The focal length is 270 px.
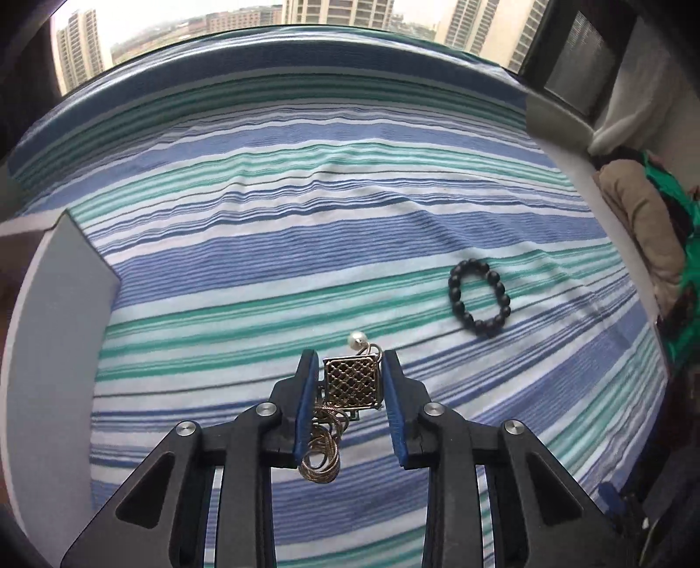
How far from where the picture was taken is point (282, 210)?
0.791 feet

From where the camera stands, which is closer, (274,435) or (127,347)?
(274,435)

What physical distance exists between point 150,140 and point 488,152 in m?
0.56

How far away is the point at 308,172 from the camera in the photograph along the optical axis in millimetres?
275

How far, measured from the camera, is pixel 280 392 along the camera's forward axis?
8.8cm

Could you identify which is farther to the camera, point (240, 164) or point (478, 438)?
point (240, 164)

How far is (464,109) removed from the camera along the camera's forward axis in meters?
0.44

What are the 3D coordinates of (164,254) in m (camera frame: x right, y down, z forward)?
(-0.163, -0.031, 0.200)

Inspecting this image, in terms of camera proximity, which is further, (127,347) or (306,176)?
(306,176)

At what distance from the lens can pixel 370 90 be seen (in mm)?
379

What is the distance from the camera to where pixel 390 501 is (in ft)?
0.44

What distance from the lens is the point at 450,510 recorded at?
3.9 cm

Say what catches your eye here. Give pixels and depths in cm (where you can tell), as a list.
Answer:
- small pearl [355, 337]
- grey box wall [57, 315]
- gold lattice pendant [352, 385]: 11.3 cm
- striped cloth [306, 244]: 22.5 cm
- black beaded bracelet [479, 297]
- coiled gold chain [321, 455]

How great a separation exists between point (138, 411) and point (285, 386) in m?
0.14

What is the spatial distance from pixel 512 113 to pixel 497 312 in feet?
1.89

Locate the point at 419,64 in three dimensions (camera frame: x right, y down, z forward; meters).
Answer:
(0.131, -0.413, 0.356)

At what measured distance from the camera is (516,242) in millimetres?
268

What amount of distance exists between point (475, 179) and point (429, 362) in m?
0.27
